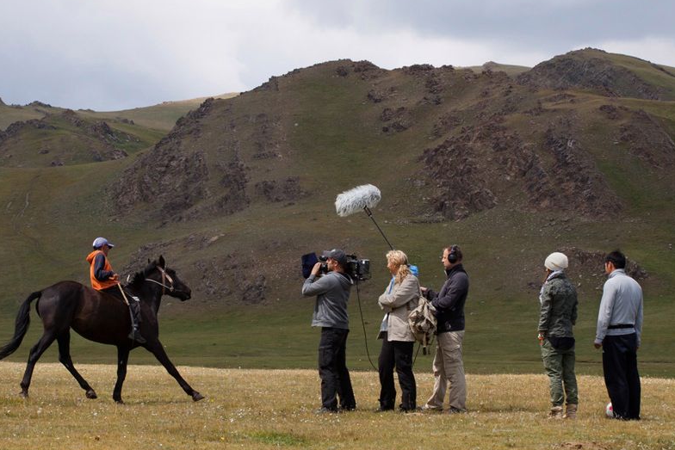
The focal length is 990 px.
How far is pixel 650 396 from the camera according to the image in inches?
970

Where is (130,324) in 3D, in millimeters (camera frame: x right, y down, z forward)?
(-4671, 2254, 22270)

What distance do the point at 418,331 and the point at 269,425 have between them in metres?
3.55

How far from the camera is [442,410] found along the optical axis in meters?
20.3

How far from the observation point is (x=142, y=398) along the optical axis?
75.7ft

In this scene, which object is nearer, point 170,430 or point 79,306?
point 170,430

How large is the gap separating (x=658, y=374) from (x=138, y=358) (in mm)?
38405

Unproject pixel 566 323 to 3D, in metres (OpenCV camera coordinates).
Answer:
(4.46, 1.93, 19.34)

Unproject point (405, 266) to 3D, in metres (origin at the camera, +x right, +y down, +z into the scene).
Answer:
(1.38, 0.84, 20.02)

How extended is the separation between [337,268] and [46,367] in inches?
828

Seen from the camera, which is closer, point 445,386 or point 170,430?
point 170,430

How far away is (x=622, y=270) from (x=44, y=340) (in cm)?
1223

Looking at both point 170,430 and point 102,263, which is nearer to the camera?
point 170,430

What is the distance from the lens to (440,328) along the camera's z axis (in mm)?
20065

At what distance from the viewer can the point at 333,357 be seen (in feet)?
66.0

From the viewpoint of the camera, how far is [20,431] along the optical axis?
17002 millimetres

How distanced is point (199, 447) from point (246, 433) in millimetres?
1469

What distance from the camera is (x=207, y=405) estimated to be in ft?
69.5

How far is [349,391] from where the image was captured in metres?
20.7

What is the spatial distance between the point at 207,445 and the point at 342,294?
211 inches

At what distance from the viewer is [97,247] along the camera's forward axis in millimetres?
22154
